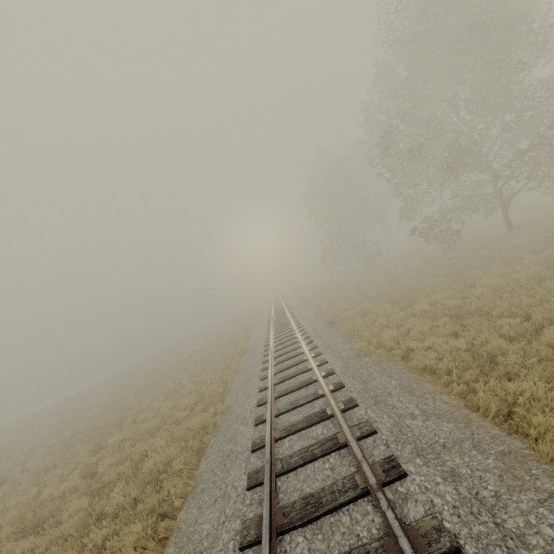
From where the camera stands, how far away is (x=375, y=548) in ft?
9.94

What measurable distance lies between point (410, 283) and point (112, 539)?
16.2 m

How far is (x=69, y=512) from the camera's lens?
23.3 ft

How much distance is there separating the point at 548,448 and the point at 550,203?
1268 inches

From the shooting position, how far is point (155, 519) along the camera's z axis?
5.77m

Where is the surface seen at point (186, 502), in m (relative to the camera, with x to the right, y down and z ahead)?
(-1.83, 4.57, 5.62)

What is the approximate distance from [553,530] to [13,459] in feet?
71.9

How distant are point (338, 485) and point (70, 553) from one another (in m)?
5.72

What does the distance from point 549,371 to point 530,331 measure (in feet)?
8.27

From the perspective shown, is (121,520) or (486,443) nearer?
(486,443)

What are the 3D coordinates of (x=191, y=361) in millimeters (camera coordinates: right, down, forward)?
(-7243, 7170, 23531)

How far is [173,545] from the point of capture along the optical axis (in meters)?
4.60

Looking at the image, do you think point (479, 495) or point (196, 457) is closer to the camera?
point (479, 495)

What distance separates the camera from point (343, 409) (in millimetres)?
5996

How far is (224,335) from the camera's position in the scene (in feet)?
107

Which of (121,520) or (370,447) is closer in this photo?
(370,447)

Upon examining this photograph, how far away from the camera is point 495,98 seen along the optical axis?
52.1 feet

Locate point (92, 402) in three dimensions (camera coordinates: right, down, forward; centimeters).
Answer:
(-1604, 1086, 2405)

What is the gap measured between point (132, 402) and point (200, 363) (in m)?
5.90

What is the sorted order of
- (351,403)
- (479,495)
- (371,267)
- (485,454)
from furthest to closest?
(371,267)
(351,403)
(485,454)
(479,495)

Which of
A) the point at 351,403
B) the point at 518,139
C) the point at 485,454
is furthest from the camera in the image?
the point at 518,139

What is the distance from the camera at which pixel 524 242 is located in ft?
50.3

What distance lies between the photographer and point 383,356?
8234mm
